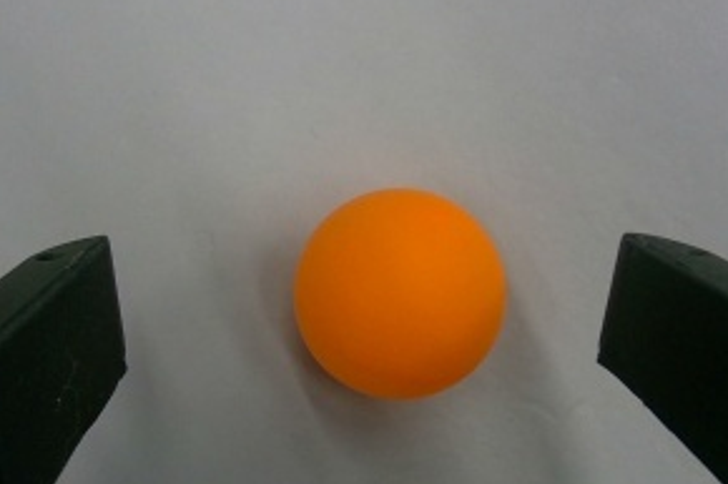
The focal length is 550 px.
For the orange ball, is its width over 1.9 centimeters? -> Yep
From where this photo was taken, how far away is the orange ball? (Unit: centimeters) Digits only. -> 9.5
